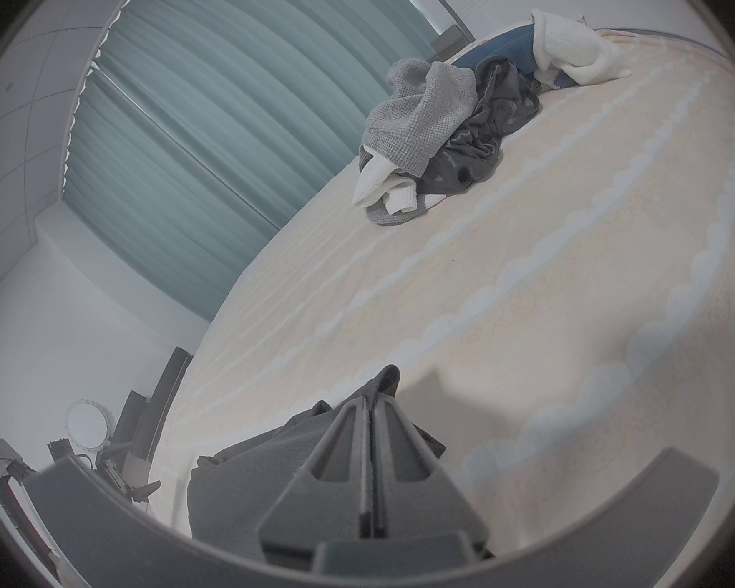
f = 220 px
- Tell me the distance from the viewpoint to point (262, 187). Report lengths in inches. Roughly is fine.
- about 53 in
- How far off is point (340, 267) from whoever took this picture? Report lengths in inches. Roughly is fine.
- about 11 in
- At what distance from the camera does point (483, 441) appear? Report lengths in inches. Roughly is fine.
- about 3 in
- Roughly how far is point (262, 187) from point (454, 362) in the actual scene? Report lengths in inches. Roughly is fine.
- about 65 in
